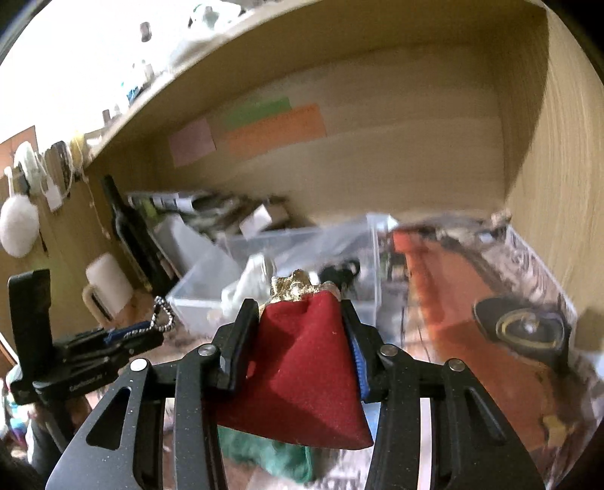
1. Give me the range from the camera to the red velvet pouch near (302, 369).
Estimated at 8.2 cm.
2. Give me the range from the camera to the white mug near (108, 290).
Estimated at 35.5 cm.
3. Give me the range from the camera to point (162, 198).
Estimated at 39.6 cm.
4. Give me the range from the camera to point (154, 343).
Estimated at 18.0 cm.
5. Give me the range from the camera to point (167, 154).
Estimated at 49.6 cm.
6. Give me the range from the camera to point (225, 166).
Estimated at 46.7 cm.
